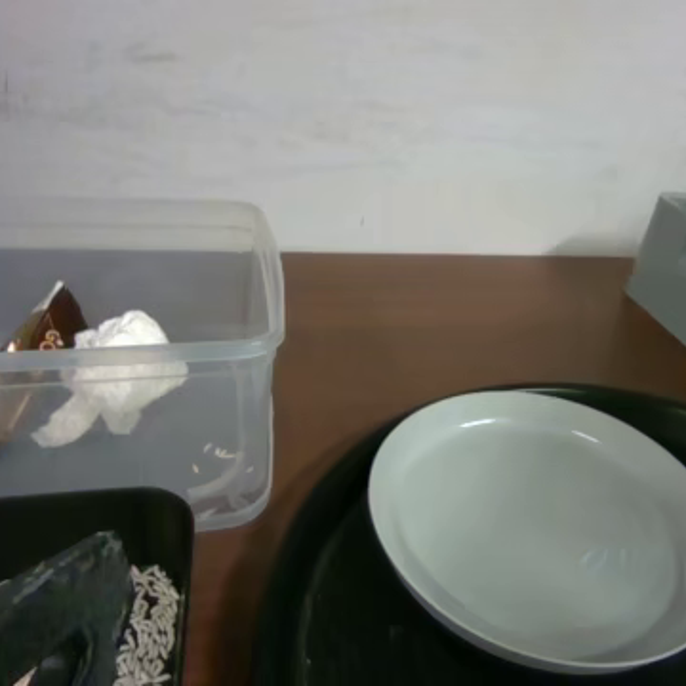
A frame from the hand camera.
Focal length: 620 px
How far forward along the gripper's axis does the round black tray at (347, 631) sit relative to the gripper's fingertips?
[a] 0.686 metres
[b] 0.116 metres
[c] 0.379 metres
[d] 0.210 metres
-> [b] 0.116 metres
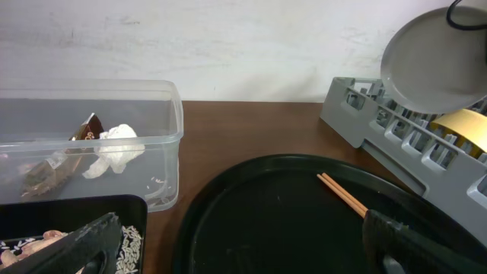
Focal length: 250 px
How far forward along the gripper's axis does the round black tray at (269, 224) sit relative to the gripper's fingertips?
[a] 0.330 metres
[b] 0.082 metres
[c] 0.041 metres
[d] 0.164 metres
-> [d] 0.164 metres
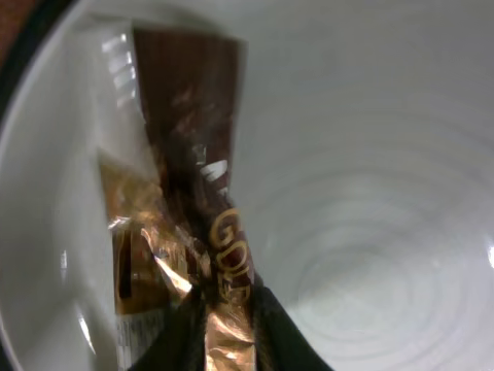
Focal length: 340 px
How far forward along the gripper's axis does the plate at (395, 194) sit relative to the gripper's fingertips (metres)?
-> 0.015 metres.
